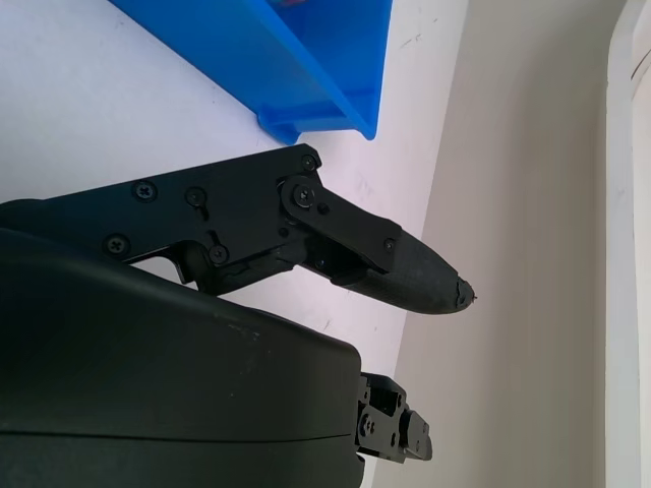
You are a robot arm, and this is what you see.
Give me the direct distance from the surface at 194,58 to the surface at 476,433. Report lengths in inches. about 17.5 in
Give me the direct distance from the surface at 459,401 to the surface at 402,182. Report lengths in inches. about 10.5 in
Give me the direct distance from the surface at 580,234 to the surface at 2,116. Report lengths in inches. about 20.1 in
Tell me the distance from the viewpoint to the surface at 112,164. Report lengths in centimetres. about 19.9 cm
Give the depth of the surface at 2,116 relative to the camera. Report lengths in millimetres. about 161 mm
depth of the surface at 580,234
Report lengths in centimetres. about 45.4 cm
